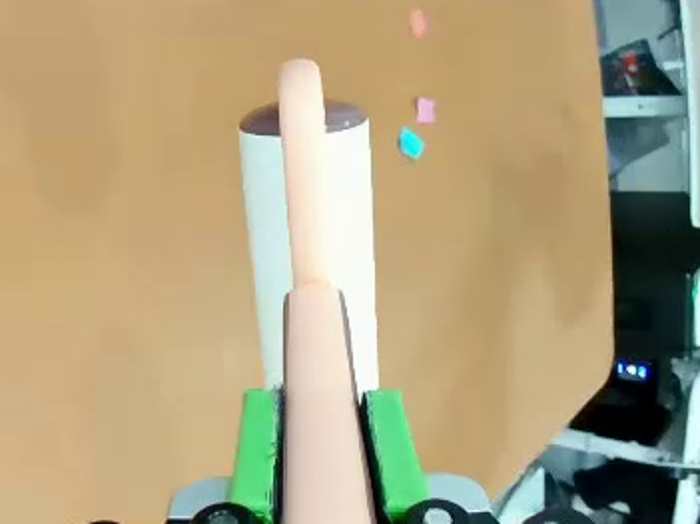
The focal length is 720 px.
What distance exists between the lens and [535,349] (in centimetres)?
77.8

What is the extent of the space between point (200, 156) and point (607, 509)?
2.335m

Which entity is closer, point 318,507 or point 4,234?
point 318,507

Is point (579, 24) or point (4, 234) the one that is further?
point (579, 24)

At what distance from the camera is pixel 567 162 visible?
818 mm

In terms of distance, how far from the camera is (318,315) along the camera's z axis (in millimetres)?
161

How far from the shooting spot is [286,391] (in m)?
0.147

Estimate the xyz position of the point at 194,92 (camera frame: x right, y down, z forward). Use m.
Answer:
(-0.090, -0.098, 0.405)

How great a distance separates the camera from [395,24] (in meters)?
0.552

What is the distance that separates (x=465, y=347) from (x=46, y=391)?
1.325 ft

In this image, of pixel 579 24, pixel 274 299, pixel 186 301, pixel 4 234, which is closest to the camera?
pixel 274 299

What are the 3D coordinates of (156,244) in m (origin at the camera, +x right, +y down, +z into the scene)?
(-0.108, -0.010, 0.393)

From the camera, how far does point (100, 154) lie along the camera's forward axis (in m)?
0.361

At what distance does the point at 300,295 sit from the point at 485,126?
532 mm

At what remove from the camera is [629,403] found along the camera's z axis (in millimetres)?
2370

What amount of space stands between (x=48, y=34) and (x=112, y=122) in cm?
5.9

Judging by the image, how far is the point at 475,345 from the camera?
0.671m

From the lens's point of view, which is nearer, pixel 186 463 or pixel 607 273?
pixel 186 463

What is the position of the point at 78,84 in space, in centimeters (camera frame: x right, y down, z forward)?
(-14.0, -9.1, 34.8)

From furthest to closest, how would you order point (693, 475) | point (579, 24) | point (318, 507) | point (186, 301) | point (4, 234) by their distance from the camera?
1. point (693, 475)
2. point (579, 24)
3. point (186, 301)
4. point (4, 234)
5. point (318, 507)

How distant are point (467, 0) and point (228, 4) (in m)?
0.295

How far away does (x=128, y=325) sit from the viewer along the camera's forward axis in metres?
0.382

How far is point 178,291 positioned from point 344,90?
194 millimetres
